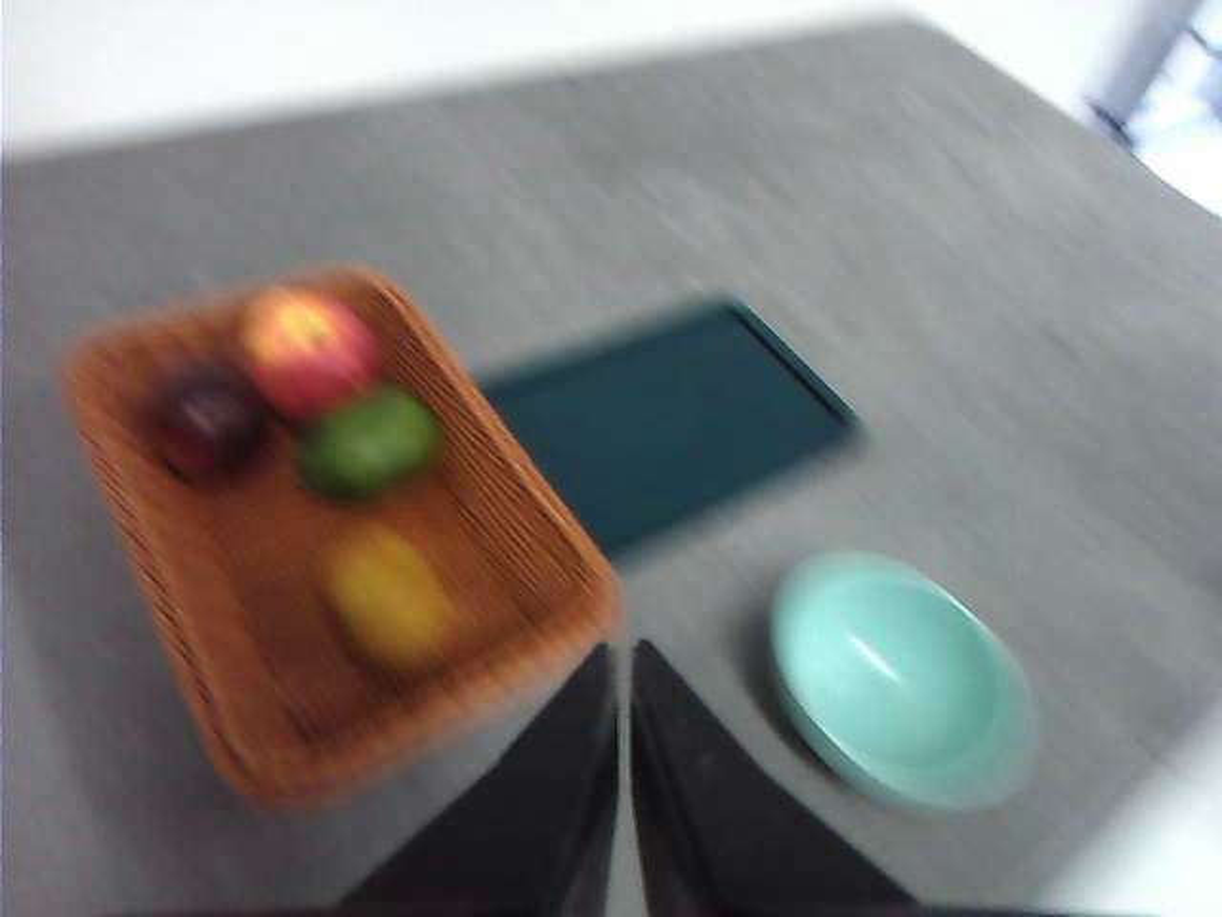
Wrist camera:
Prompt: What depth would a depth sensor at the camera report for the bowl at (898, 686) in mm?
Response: 492 mm

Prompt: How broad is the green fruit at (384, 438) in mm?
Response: 49 mm

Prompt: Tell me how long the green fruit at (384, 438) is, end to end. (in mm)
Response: 78 mm

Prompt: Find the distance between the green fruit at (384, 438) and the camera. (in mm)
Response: 481 mm

